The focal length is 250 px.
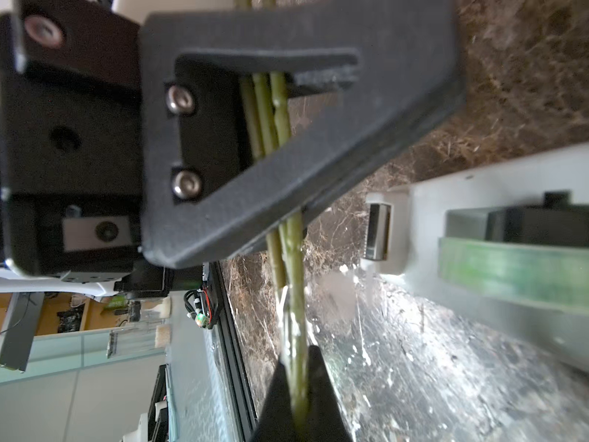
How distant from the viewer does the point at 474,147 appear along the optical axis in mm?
123

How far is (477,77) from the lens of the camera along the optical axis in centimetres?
12.5

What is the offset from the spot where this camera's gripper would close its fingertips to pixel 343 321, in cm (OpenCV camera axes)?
(3.5, 2.2, 9.4)

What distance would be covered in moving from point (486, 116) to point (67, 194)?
0.552 ft

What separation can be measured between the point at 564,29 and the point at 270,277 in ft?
0.893

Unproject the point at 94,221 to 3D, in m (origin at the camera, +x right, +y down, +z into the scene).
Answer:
(-0.056, 0.000, 0.070)

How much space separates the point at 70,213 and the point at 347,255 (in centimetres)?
16.1

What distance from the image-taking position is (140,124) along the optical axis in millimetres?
74

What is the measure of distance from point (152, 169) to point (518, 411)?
16.3 cm

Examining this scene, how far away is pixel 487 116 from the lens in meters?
0.120

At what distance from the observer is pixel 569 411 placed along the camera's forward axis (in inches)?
3.54

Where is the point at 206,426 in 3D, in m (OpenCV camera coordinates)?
(-0.149, 0.327, 0.427)

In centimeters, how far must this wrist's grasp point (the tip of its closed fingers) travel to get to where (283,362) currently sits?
1.6

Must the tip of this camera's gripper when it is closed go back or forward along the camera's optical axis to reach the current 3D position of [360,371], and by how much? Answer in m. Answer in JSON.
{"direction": "forward", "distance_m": 0.076}

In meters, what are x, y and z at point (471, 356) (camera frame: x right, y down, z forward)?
(0.085, 0.061, 0.117)

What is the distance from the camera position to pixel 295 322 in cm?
7.3

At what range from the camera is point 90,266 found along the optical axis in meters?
0.070

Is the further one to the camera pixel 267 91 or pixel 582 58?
pixel 582 58

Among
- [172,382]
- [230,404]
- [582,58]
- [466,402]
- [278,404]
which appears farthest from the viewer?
[172,382]

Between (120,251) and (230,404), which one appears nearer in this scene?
(120,251)

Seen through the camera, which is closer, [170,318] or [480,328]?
[480,328]

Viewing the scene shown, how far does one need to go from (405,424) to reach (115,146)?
18.7 centimetres

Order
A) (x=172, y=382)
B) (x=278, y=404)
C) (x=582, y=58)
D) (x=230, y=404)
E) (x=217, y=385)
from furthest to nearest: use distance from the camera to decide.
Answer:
(x=172, y=382)
(x=217, y=385)
(x=230, y=404)
(x=582, y=58)
(x=278, y=404)

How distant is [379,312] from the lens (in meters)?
0.162

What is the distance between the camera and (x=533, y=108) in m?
0.105

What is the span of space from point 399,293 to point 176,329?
0.729m

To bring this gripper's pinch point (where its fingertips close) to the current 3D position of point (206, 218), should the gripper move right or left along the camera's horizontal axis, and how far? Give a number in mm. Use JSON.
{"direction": "left", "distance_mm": 25}
